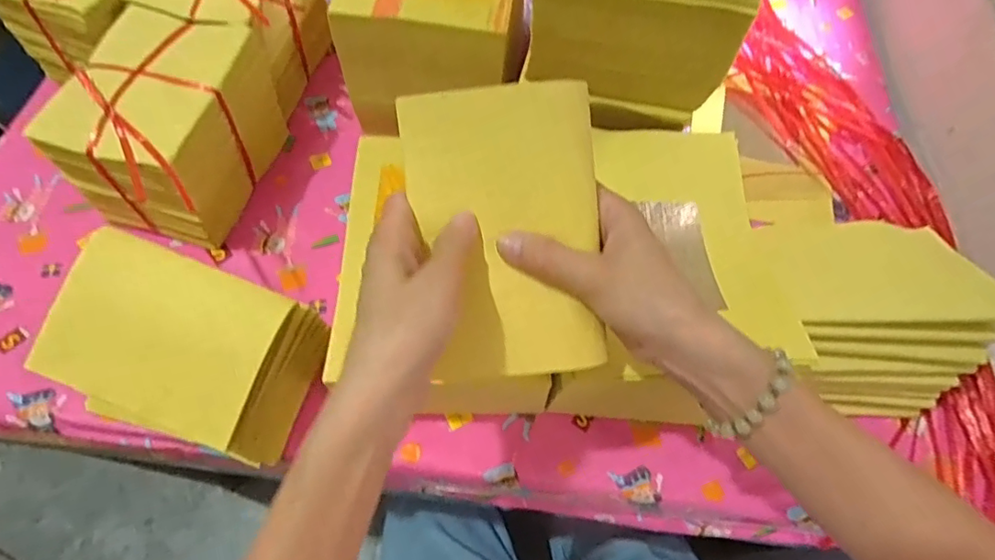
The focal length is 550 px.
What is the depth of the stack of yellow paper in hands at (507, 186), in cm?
31.4
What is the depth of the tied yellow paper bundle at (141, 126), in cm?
50.7
